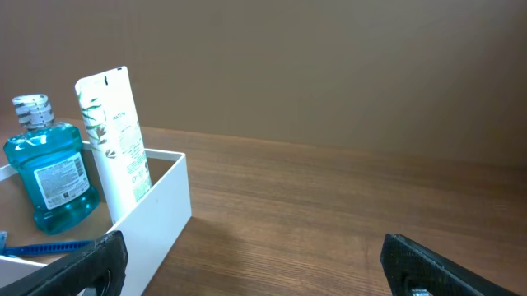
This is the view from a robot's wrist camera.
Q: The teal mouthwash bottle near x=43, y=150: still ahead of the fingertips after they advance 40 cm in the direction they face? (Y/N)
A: N
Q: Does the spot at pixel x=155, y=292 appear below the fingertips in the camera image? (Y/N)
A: Y
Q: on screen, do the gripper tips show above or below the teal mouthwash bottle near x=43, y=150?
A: below
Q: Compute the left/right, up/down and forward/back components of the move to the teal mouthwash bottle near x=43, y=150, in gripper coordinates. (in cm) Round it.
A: left: 25; down: 6; forward: 20
